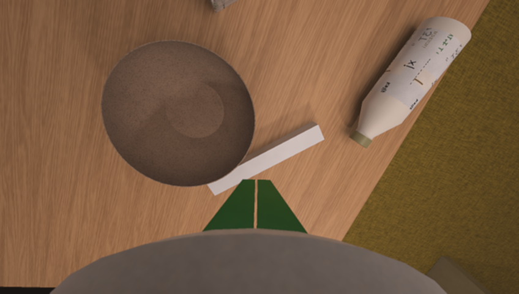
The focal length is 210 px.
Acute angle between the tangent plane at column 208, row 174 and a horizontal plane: 75°
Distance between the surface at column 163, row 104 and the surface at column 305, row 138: 20.7 centimetres
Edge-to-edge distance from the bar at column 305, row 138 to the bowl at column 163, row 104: 3.6 centimetres
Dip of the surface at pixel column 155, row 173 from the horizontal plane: 81°
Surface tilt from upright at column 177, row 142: 41°
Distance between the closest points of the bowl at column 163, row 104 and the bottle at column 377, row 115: 15.4 centimetres
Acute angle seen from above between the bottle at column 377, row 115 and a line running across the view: 58°
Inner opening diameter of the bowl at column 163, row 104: 15.8 centimetres
